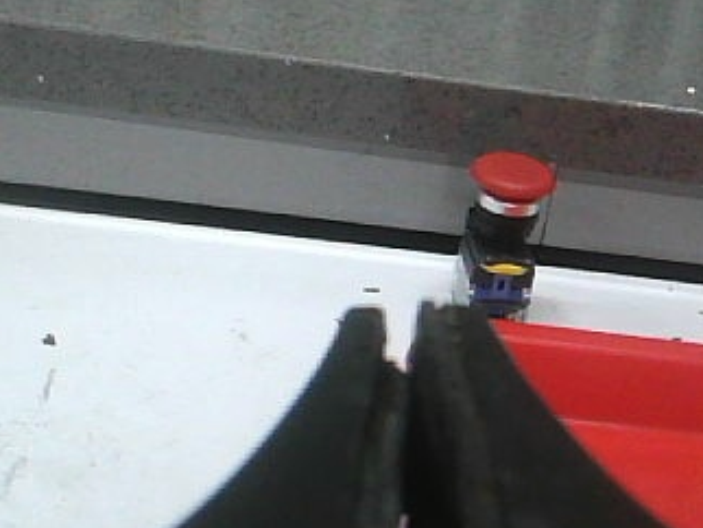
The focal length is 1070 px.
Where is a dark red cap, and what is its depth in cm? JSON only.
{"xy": [507, 175], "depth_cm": 47.5}
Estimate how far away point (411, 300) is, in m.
0.507
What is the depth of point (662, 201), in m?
0.552
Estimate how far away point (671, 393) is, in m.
0.433
